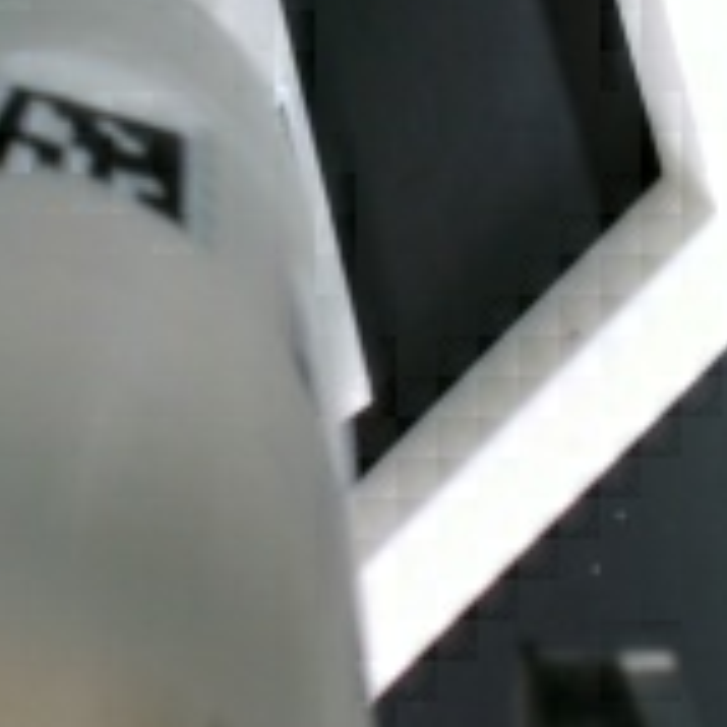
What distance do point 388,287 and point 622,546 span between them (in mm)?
87

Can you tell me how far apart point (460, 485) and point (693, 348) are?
6.4 centimetres

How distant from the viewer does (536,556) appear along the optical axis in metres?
0.247

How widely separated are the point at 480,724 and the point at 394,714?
27 mm

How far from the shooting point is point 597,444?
0.209 m

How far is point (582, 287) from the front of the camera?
0.728 ft

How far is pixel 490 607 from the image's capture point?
0.248 m

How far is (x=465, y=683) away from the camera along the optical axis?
0.251 metres

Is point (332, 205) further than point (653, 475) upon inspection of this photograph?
No

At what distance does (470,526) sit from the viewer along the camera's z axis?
209mm

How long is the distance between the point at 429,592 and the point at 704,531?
0.319 feet

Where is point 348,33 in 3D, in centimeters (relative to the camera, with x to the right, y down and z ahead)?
(-0.4, -5.0, 21.4)

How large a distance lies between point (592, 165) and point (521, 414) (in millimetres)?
51

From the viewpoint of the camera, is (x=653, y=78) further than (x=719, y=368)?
No

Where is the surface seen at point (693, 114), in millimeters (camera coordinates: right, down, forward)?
(82, -35, 198)

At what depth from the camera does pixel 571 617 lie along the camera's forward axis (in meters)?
0.251

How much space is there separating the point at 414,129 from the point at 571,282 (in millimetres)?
51

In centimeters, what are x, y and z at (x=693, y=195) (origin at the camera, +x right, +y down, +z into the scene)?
(8.7, -2.5, 21.1)

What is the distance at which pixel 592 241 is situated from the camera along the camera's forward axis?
0.759 ft

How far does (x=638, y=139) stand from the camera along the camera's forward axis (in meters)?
0.228
